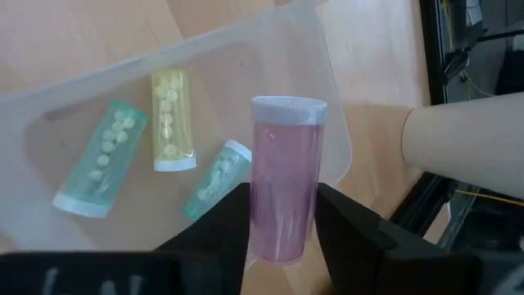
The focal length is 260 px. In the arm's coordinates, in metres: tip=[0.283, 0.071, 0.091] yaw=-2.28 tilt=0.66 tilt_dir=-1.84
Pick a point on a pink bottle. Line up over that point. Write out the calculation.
Pink bottle: at (285, 177)
Going straight down, the gripper lands at: (195, 161)
Gap right in the picture ≈ -0.013 m (measured in the arm's xy plane; from this camera angle, the point appears right of the landing spot)
Gap up in the picture ≈ 0.011 m (measured in the arm's xy plane; from this camera angle, the point appears below the landing spot)
Picture right, in the arm's axes = (cos(yaw), sin(yaw)) = (cos(-2.28), sin(-2.28)) = (-0.651, -0.759)
Picture up, in the arm's axes = (-sin(yaw), cos(yaw)) = (0.759, -0.651)
Move = gap right × picture right + gap up × picture up = -0.013 × (-0.651, -0.759) + 0.011 × (0.759, -0.651) = (0.017, 0.003) m
Target = tip + move = (0.283, 0.071) + (0.017, 0.003) = (0.300, 0.074) m
Distance to move = √(0.017² + 0.003²) = 0.017 m
Lined up already (within 0.02 m)? 0.017 < 0.02, so yes
